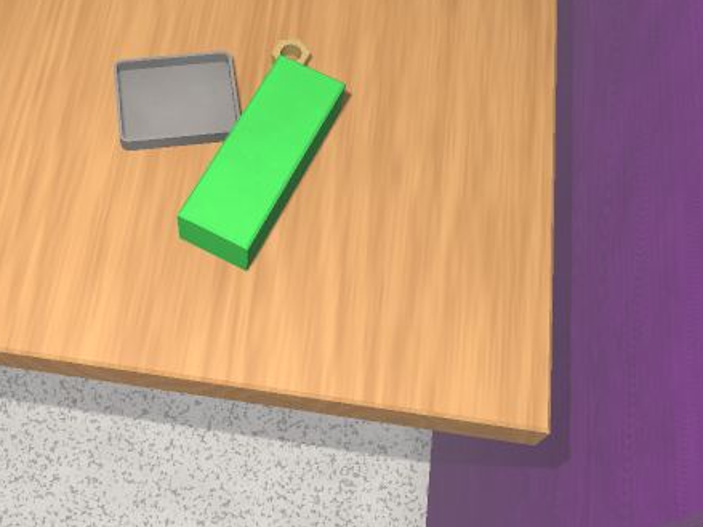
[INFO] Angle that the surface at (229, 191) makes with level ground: 0 degrees
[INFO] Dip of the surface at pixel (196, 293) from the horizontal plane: 0 degrees
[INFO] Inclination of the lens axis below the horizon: 65 degrees
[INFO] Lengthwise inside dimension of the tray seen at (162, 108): 6.4 cm
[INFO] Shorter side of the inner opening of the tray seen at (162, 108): 5.1 cm
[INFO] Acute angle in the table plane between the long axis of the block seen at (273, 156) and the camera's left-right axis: 64 degrees
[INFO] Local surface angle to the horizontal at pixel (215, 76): 0 degrees
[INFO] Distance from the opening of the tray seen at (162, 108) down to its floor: 0.8 cm
